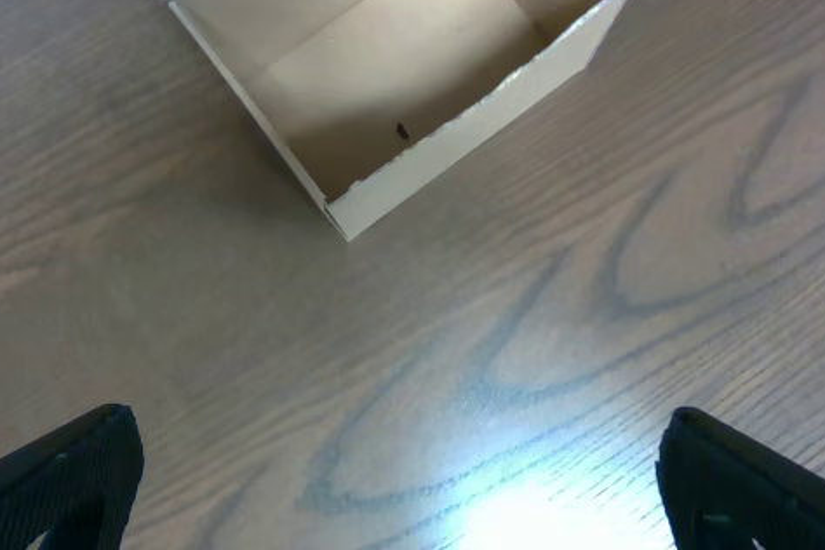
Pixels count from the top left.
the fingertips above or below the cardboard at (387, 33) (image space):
below
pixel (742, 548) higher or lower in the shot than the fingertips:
lower
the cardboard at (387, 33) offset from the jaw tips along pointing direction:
330 millimeters
